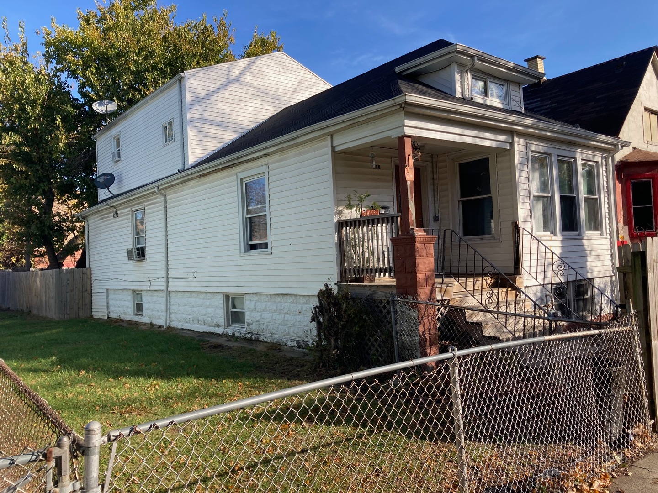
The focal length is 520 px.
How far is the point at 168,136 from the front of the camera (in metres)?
15.8

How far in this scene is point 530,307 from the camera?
9.46m

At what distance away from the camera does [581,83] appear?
56.8 ft

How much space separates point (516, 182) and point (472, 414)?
528 centimetres

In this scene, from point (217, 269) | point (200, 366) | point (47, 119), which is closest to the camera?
point (200, 366)

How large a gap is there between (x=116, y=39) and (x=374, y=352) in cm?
2323

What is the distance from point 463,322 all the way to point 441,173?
14.9 ft

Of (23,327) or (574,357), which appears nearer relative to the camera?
(574,357)

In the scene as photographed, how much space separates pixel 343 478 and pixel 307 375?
369cm

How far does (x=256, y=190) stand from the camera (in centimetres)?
1095

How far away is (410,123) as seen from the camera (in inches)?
306

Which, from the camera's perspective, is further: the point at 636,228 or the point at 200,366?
the point at 636,228

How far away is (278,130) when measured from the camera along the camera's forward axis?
463 inches

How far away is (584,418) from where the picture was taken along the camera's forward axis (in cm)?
457

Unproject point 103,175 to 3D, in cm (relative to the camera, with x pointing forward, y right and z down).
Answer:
(1858, -805, -254)

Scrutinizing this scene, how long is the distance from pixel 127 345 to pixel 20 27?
2093 centimetres

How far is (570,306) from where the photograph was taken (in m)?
10.7

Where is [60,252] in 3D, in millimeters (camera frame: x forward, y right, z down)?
(25766, -13347, 306)

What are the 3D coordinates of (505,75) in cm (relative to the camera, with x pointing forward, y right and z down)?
(1078, 366, -356)

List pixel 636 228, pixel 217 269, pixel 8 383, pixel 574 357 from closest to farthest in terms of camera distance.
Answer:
pixel 8 383 < pixel 574 357 < pixel 217 269 < pixel 636 228

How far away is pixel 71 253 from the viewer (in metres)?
25.9

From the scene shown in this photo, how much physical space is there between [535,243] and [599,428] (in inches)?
232

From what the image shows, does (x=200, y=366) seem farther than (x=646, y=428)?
Yes
